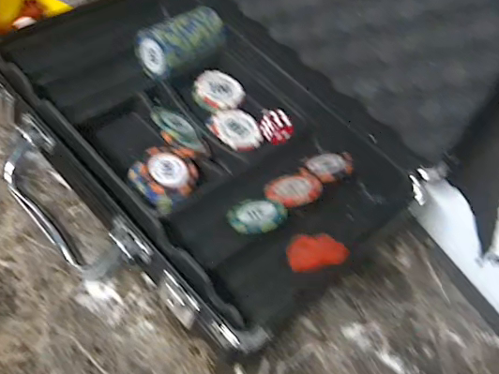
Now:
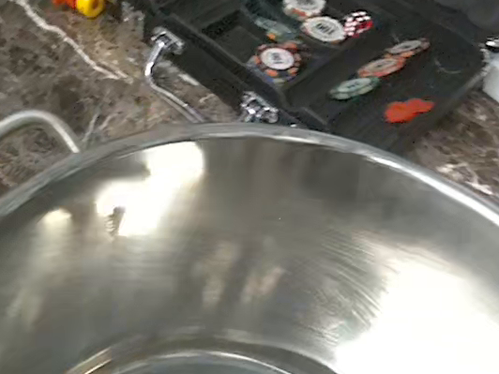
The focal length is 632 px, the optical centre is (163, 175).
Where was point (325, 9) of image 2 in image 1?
[241, 101]
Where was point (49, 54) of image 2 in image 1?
out of view
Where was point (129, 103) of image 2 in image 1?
out of view
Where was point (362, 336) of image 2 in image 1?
out of view
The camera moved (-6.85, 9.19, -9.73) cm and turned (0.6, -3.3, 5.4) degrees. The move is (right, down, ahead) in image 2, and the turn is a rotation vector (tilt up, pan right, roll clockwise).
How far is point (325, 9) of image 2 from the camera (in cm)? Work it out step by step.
In image 1: (241, 101)
Lens distortion: small, but non-square pixels can throw off triangulation
Depth by eye ≈ 61.7 cm
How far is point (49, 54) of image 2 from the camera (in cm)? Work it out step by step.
In image 1: out of view, so can't triangulate
Depth by eye ≈ 56.2 cm
